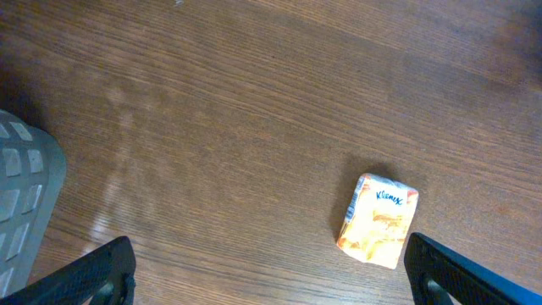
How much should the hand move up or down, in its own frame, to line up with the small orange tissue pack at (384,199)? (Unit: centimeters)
Shift 7cm down.
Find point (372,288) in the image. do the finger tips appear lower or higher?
The finger tips are higher in the image.
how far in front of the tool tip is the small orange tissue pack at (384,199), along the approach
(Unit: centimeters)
13cm or so.
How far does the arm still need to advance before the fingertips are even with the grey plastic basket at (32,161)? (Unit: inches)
4in or so.
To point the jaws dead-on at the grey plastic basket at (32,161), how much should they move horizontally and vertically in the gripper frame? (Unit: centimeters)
It's 18cm left and 2cm down.
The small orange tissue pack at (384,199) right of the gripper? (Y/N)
Y.
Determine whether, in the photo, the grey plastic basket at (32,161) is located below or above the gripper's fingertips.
The grey plastic basket at (32,161) appears above the gripper's fingertips in the photo.
